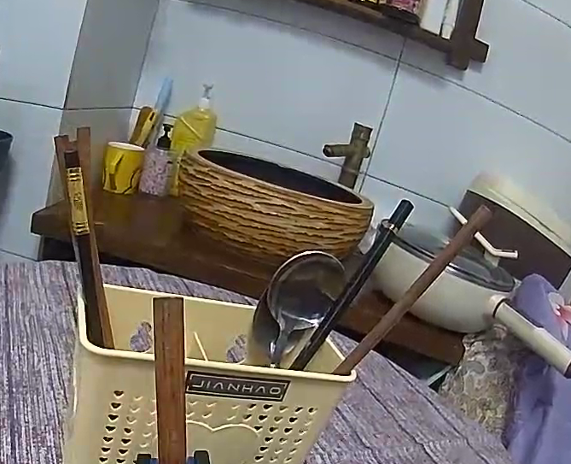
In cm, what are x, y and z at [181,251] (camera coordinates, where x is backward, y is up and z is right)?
(-84.1, -3.1, -16.9)

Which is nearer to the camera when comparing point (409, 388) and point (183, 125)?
point (409, 388)

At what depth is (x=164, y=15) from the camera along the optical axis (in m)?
1.19

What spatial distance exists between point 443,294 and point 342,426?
1.362 ft

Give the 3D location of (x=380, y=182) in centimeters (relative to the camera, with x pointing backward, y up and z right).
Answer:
(-127.1, 12.5, 23.3)

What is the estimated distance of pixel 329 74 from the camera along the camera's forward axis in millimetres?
1219

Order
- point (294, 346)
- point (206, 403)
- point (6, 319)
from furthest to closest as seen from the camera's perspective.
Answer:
point (6, 319), point (294, 346), point (206, 403)

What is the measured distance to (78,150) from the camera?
0.24 meters

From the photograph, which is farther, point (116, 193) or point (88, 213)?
point (116, 193)

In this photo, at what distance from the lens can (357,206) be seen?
3.033ft

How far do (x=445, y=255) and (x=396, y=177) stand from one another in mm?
1032

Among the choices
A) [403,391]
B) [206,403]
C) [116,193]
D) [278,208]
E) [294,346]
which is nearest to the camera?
[206,403]

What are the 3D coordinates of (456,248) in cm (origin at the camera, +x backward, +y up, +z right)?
(-26.2, -0.5, 8.9)

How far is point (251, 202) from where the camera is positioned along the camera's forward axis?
2.806 ft

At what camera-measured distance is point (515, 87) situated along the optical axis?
3.974 feet

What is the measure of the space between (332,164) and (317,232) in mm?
416

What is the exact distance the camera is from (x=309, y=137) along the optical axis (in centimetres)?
125.0

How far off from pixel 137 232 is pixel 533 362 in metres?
0.72

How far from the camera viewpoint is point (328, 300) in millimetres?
292

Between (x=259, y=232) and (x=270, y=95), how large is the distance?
0.48 m

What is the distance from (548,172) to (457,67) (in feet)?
1.16

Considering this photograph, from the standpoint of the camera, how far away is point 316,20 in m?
1.19

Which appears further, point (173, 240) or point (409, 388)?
point (173, 240)
